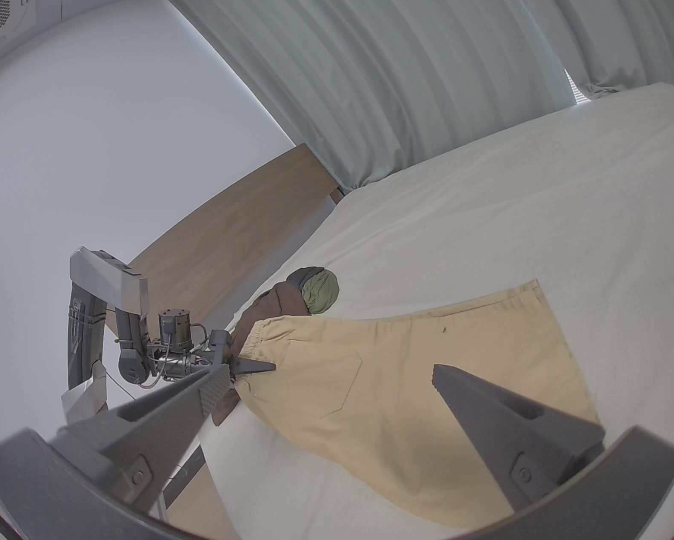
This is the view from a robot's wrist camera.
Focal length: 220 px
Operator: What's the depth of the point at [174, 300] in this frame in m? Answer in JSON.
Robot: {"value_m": 0.800}
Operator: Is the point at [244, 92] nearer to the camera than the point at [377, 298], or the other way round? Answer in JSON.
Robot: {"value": "point at [377, 298]"}
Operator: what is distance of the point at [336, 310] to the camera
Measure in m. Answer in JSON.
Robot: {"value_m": 0.529}
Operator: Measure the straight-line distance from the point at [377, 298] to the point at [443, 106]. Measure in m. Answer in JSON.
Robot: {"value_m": 1.016}
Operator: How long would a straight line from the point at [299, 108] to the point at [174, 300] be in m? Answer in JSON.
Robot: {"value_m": 1.307}
